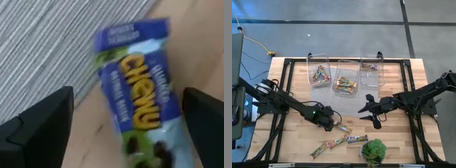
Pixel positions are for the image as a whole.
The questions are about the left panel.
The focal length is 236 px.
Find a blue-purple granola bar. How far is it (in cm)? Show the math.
Position in the image: (135, 96)
Edges: (112, 114), (178, 101)
Size in pixels = sqrt((178 - 112)**2 + (114 - 101)**2) = 67 px
Physical size ~ 2.7 cm
Distance = focal length * physical size / size in pixels = 236 * 2.7 / 67 = 9.5 cm
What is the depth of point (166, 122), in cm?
9.5
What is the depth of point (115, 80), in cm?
9.7
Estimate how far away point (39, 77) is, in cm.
12.2
